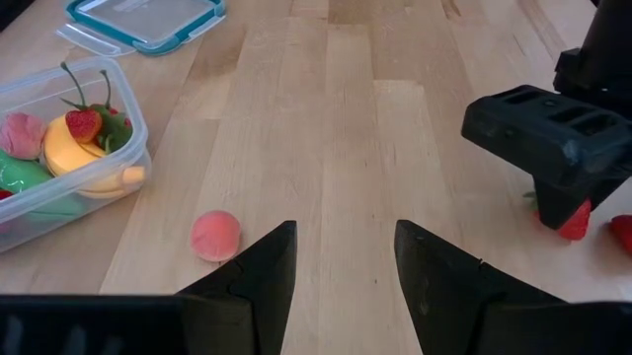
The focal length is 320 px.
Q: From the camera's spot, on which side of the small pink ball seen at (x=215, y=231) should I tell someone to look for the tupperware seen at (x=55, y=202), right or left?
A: Left.
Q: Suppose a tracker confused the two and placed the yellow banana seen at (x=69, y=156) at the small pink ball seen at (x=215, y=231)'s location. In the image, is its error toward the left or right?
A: Right.
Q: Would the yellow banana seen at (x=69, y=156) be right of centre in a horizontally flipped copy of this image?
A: Yes.
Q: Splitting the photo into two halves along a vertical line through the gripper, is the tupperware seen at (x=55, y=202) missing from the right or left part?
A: Right.
